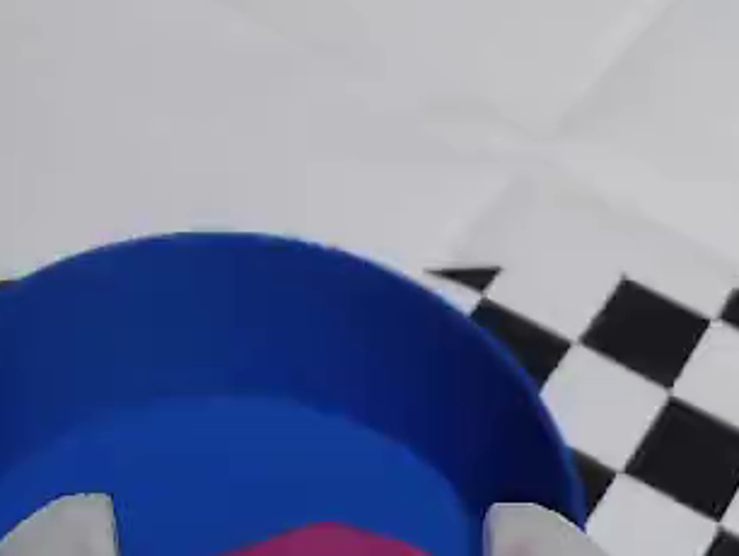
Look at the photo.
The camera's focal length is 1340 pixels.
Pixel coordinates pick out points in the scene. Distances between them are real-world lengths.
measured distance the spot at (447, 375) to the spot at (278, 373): 3.5 cm
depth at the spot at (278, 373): 22.9 cm
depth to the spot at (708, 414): 23.5 cm
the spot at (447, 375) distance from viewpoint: 20.7 cm
